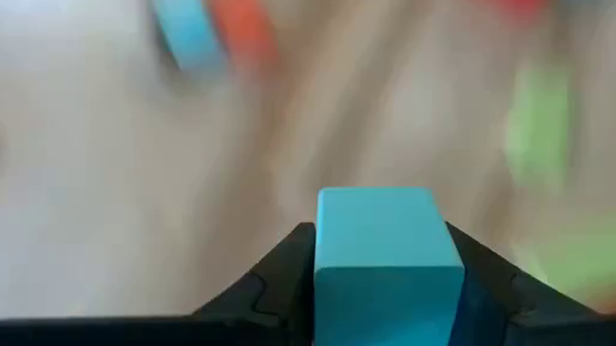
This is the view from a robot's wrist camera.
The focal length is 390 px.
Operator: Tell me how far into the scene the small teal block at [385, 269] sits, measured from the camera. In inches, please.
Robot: Seen from the camera, the small teal block at [385, 269] lies at a depth of 2.9 in.
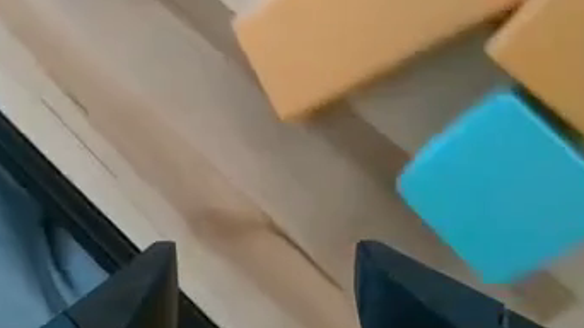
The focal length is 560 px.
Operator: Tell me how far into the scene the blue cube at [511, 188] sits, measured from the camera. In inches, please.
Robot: Seen from the camera, the blue cube at [511, 188] lies at a depth of 4.7 in.
